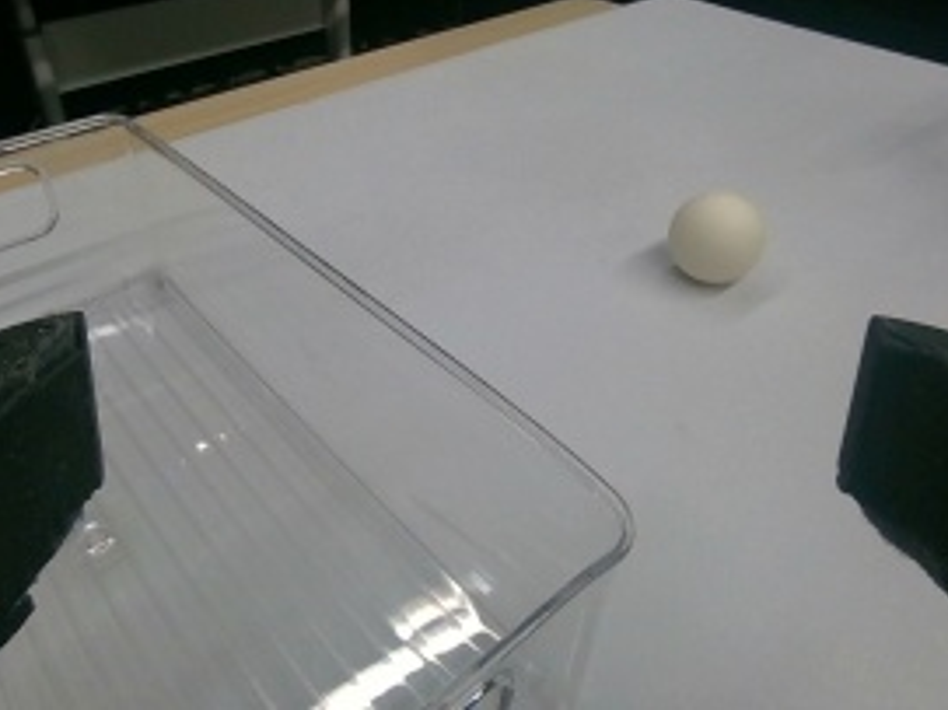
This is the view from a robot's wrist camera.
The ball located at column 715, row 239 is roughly 1.6 inches across.
